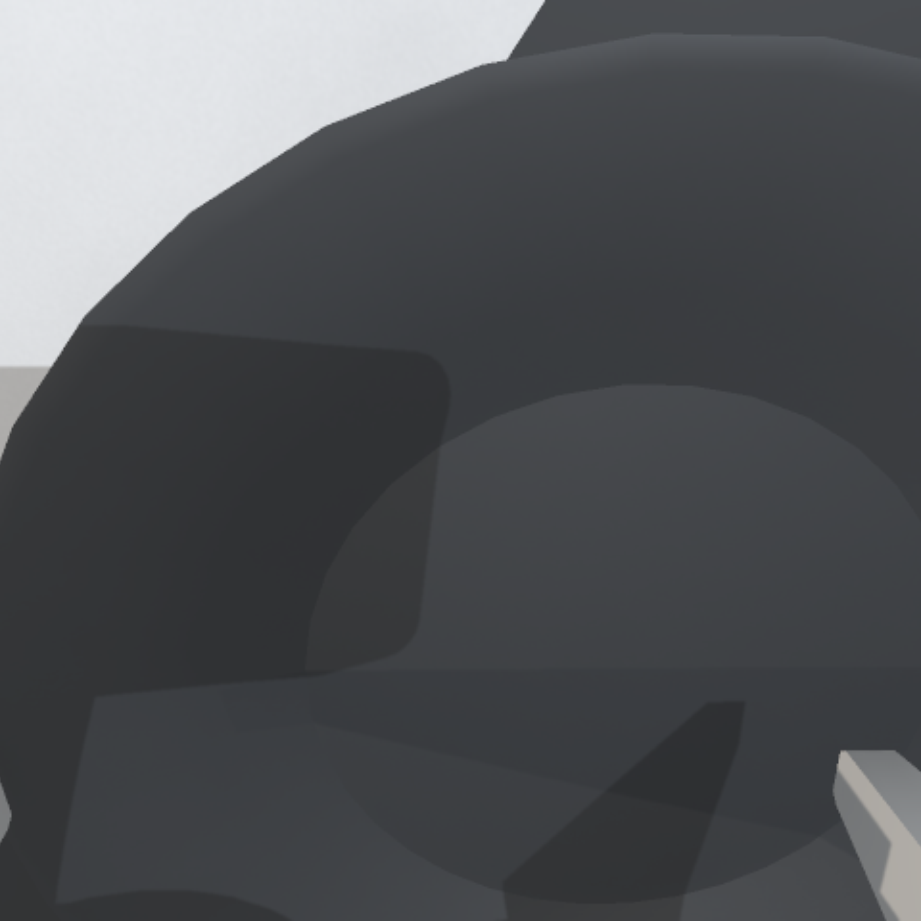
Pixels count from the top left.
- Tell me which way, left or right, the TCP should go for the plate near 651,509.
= right
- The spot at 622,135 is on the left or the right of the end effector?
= right
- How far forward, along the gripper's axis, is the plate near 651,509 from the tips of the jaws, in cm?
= 2.4
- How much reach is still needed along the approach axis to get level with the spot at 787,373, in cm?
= 2.1
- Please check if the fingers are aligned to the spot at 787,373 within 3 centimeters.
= no
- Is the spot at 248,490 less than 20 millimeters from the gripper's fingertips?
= no
